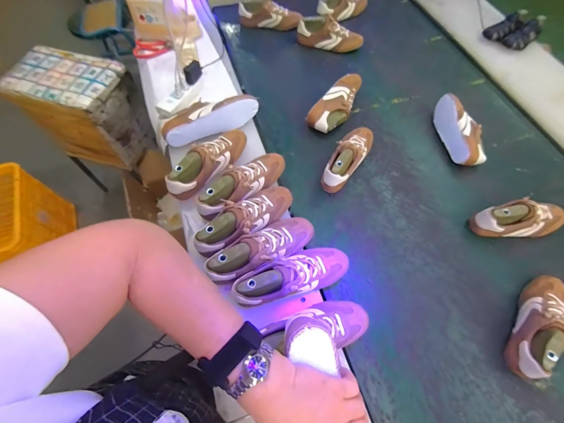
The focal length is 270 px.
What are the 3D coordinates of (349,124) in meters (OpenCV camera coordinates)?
(0.210, -0.273, 0.844)

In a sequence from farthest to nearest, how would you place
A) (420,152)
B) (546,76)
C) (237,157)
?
1. (546,76)
2. (420,152)
3. (237,157)

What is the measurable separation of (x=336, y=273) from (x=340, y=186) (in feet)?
0.84

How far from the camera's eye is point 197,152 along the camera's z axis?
0.60 m

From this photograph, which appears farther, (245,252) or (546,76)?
(546,76)

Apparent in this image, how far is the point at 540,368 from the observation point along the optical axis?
1.643 ft

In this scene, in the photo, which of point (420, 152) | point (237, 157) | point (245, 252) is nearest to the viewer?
point (245, 252)

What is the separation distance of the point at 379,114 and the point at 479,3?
0.66 m

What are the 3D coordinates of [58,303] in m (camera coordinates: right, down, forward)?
(-0.164, 0.067, 0.198)

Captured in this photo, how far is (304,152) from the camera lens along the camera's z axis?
797 mm

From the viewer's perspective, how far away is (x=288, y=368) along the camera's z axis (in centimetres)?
26.9

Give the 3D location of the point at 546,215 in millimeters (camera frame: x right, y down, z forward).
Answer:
(649, 10, 663)

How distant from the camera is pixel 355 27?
1057mm

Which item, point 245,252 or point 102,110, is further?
point 102,110

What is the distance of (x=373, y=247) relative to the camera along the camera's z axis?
654 mm

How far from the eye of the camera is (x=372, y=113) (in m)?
0.86

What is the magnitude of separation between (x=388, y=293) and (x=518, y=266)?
34.9 centimetres

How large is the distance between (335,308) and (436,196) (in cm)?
45.3

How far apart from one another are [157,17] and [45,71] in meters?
0.48

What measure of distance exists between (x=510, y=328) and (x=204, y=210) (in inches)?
27.98

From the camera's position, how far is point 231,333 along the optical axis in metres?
0.27

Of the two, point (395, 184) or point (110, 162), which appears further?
point (110, 162)

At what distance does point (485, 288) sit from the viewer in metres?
0.60
